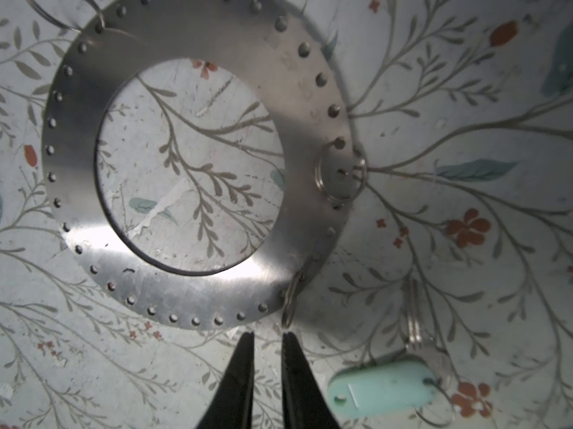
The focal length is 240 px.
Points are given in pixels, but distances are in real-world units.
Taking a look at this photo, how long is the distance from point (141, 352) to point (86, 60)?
5.17 inches

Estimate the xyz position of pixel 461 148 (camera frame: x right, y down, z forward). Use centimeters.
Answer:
(6.8, -2.5, 10.0)

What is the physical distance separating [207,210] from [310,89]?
0.065 m

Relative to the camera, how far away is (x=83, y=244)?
10.9 centimetres

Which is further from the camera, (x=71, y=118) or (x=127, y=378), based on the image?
(x=127, y=378)

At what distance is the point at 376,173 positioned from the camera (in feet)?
0.335

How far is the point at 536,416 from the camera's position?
120mm

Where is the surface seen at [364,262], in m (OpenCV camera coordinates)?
(0.033, 0.020, 0.109)

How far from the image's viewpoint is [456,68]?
95 millimetres

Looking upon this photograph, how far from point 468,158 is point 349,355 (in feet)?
0.310

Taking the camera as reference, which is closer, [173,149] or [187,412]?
[173,149]

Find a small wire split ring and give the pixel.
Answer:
(293, 297)

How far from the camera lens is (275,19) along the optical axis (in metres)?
0.092

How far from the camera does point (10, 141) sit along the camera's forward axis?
0.335ft

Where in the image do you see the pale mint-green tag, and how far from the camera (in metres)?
[381,385], 0.115 metres

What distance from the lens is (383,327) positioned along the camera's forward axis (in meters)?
0.114

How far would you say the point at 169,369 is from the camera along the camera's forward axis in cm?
12.1

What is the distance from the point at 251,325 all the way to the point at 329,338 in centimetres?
3.7
